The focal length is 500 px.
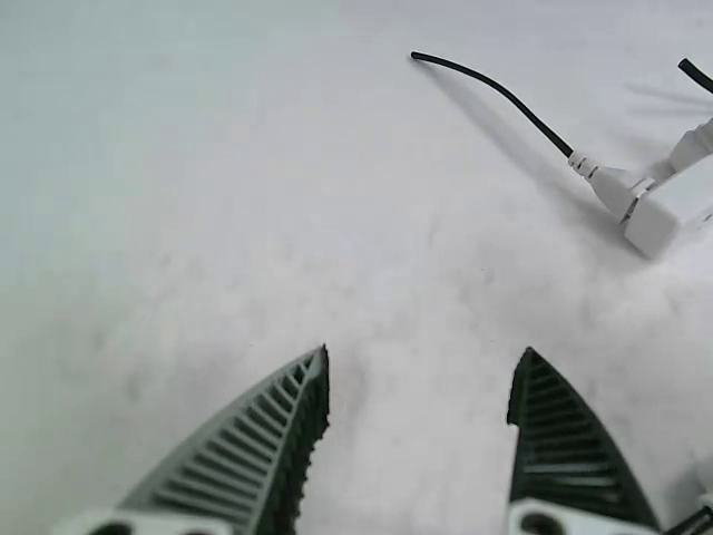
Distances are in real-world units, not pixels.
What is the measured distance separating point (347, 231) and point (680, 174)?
14.5 cm

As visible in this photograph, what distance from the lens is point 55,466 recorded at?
178 millimetres

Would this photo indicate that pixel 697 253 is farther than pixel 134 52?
No

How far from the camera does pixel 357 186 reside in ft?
0.838

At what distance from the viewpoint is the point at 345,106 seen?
0.961ft

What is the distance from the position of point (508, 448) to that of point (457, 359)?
0.037 m

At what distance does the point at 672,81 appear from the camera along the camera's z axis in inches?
11.75

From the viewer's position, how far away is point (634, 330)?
0.205 metres

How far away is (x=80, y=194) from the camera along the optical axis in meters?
0.255

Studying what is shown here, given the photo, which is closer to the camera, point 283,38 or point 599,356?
point 599,356

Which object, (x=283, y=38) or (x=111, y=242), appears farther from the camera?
(x=283, y=38)

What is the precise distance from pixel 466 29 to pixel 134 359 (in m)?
0.287

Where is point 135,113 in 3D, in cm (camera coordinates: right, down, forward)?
(-12.9, -8.9, 29.2)

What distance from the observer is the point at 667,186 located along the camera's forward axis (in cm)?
21.0

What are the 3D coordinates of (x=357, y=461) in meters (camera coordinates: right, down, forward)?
(0.000, 0.068, 0.178)

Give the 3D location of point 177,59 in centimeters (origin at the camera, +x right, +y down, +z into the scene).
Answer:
(-11.5, -13.3, 32.3)

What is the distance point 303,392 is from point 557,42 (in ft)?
1.018

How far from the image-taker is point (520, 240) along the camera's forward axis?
0.234 m

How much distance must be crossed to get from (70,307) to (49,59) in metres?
0.200

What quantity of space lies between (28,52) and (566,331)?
36.5cm

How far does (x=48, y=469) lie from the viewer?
0.178 meters
